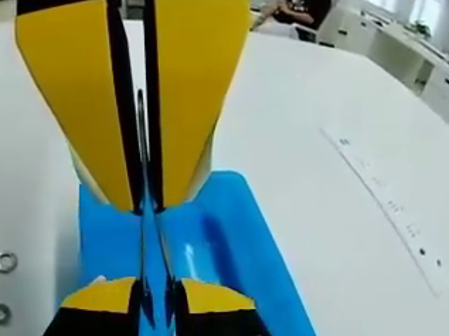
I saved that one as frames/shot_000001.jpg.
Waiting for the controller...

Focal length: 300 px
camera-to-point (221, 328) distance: 0.077 m
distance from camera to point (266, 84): 0.513 m
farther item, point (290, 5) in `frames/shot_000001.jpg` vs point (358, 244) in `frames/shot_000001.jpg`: Point (290, 5) in `frames/shot_000001.jpg`
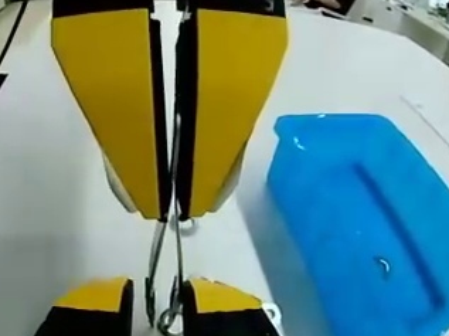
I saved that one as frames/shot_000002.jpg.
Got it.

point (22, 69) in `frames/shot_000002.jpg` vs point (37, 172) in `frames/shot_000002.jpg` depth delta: 0.108 m
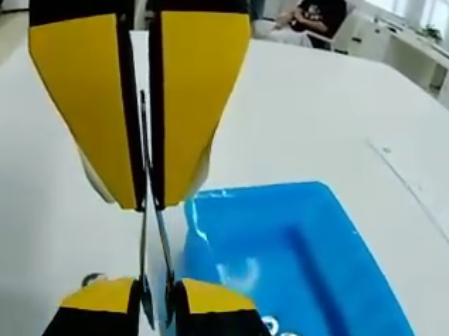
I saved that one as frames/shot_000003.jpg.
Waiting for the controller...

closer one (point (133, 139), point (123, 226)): Point (133, 139)
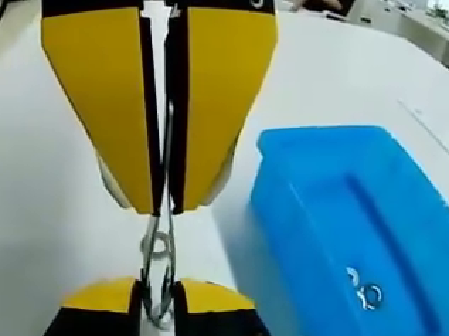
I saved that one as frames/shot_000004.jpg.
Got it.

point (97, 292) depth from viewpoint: 0.086 m
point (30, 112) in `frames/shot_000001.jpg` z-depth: 0.299 m
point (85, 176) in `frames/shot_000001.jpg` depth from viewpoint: 0.063 m
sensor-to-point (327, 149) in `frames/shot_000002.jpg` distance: 0.233 m
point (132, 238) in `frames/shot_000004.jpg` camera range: 0.170 m
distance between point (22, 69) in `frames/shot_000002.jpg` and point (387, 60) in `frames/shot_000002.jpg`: 0.697 m
